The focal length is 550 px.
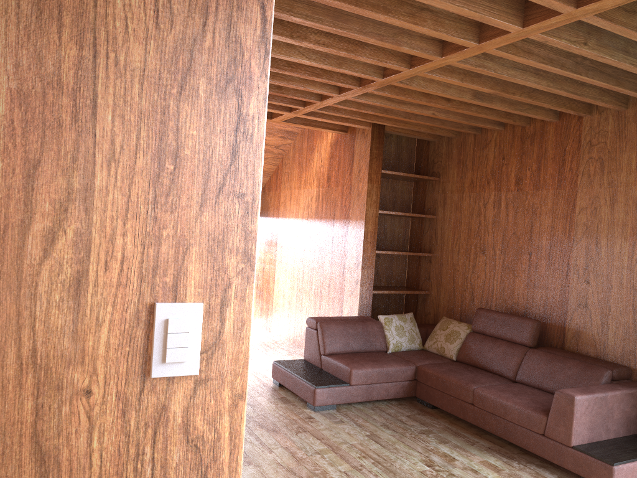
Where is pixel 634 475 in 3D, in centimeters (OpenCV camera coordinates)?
(168, 127, 301)

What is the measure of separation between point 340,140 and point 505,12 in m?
3.19

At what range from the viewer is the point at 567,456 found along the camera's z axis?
10.4 feet

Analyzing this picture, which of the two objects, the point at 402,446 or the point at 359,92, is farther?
the point at 359,92

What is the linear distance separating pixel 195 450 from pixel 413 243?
16.3 feet

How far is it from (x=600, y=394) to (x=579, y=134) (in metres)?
1.93

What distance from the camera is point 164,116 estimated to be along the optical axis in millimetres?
916

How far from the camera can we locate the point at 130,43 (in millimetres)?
886

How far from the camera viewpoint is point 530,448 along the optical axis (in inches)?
134

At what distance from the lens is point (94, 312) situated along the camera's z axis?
88cm

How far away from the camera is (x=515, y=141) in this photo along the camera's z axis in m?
4.66

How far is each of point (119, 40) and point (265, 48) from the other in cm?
25

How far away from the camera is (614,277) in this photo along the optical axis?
382 centimetres

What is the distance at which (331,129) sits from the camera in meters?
5.38

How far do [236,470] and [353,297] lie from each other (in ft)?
13.8

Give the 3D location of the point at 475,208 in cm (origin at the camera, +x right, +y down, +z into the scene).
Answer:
(135, -31, 503)

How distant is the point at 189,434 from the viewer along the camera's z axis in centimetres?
97

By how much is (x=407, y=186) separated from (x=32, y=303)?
17.1 feet

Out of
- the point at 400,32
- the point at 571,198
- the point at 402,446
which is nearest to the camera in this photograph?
the point at 400,32

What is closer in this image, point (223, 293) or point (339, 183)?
point (223, 293)

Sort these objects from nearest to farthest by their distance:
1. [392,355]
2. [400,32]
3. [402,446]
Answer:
[400,32]
[402,446]
[392,355]

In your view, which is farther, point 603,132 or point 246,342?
point 603,132

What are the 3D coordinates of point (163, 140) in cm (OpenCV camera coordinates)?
(-27, -17, 92)
